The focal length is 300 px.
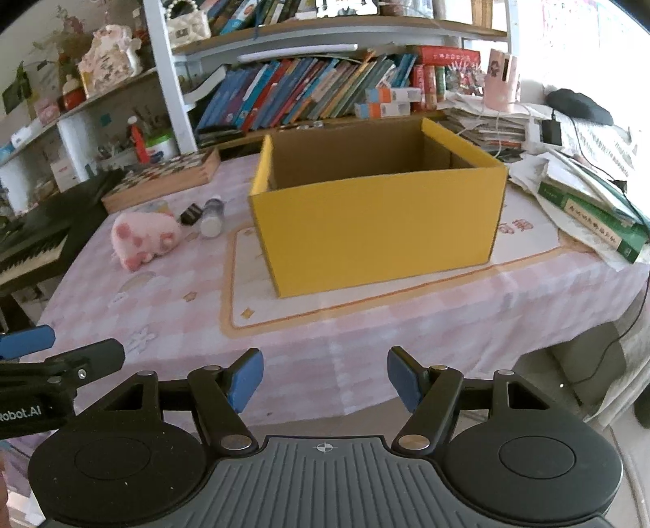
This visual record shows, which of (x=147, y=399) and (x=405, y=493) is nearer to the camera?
(x=405, y=493)

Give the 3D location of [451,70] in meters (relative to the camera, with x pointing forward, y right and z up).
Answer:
(0.673, 0.361, 0.613)

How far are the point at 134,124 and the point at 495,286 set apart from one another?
86.9cm

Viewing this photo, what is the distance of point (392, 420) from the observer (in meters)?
0.917

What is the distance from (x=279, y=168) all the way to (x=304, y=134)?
0.063 m

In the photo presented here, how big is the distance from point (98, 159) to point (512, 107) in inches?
49.28

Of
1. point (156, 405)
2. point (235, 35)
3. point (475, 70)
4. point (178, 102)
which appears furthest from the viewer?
point (475, 70)

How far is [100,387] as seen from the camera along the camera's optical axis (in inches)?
11.08

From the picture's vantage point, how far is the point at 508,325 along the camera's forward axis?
321mm

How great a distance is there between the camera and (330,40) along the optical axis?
678 millimetres

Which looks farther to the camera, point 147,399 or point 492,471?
point 147,399

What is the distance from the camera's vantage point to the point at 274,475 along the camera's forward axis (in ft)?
0.156

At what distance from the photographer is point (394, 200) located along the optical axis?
0.249 m

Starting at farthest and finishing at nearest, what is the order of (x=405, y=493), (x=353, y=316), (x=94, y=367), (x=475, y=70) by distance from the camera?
(x=475, y=70), (x=353, y=316), (x=94, y=367), (x=405, y=493)

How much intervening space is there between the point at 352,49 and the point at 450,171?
65.3cm

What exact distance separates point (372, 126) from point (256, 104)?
0.473 m

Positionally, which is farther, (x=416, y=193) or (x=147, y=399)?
(x=416, y=193)

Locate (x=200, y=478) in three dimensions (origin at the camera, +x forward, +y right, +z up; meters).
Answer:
(0.044, -0.024, -0.037)

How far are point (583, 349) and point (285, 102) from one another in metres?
1.226

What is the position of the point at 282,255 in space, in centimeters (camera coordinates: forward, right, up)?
(27.7, -4.1, 2.3)

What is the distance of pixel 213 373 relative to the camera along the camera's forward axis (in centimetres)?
9.1

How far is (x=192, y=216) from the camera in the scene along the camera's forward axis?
0.466 m

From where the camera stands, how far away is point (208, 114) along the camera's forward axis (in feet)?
2.291
